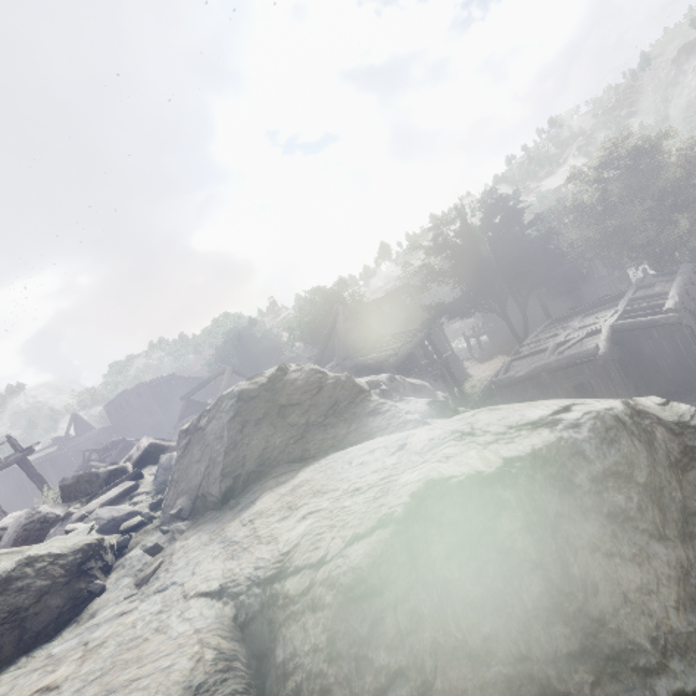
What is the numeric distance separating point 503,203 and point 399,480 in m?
35.7

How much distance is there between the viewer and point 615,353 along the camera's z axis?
1696 centimetres

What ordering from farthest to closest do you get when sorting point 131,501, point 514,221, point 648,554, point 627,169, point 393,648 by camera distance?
point 514,221 → point 627,169 → point 131,501 → point 648,554 → point 393,648

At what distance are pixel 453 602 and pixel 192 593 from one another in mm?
911

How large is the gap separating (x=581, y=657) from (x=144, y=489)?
384 centimetres

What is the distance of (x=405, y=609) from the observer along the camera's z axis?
1.30 m

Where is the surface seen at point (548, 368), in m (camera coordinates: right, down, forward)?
(7.79, 0.84, 17.54)

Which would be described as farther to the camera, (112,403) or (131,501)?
(112,403)

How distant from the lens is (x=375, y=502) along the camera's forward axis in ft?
5.09

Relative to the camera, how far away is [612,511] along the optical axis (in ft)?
5.26

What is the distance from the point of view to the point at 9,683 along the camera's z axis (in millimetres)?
1709

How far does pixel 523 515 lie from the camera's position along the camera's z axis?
1463 mm

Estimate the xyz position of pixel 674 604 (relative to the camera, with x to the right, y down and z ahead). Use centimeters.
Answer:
(113, 89, 148)

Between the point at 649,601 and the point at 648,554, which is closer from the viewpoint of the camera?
the point at 649,601

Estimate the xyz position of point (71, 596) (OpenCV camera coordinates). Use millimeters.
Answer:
(-1294, 1184, 2306)

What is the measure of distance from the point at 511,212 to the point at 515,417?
115 feet

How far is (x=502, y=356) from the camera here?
128 ft

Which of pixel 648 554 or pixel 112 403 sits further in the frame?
pixel 112 403

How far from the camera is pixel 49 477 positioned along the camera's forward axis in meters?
56.1

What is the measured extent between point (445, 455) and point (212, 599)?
0.91 meters

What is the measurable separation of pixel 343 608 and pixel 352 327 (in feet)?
90.5

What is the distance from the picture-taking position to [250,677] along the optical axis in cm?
131

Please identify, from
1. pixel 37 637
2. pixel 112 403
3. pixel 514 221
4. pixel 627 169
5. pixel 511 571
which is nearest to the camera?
pixel 511 571
